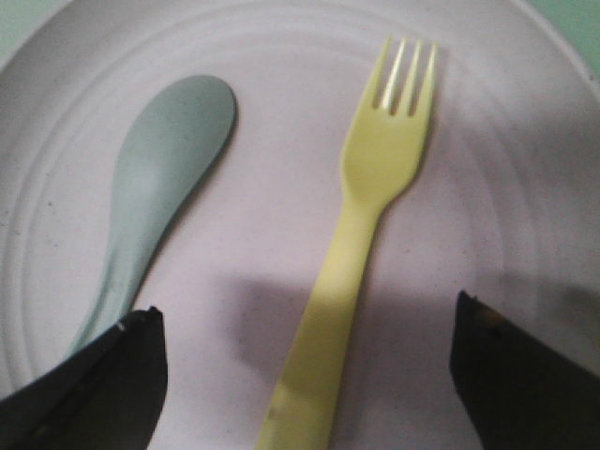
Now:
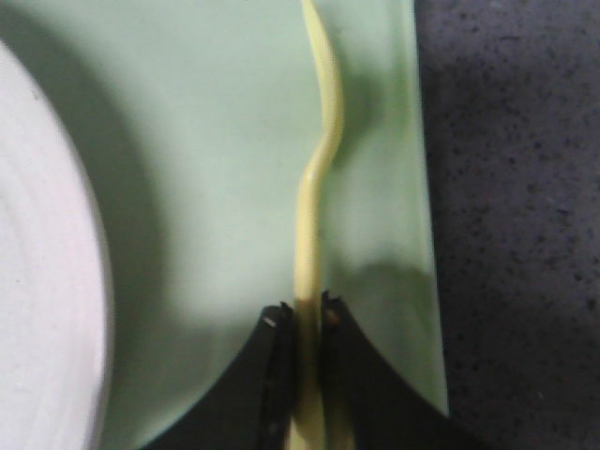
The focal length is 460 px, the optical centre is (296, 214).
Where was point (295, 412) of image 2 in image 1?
moved
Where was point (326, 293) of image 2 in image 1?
moved
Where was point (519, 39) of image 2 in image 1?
out of view
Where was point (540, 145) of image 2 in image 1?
out of view
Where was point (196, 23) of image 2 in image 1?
out of view
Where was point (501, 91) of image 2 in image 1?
out of view
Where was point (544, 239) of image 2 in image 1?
out of view
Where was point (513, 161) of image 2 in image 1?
out of view
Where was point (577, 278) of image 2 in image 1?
out of view
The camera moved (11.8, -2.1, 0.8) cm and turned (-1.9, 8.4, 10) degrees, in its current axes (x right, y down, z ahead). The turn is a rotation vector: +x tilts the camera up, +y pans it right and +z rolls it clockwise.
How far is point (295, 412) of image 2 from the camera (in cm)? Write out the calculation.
Match in image 1: it moved, so can't triangulate
Depth by eye: about 11.1 cm
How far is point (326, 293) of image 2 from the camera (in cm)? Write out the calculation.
Match in image 1: it moved, so can't triangulate
Depth by eye: about 13.2 cm
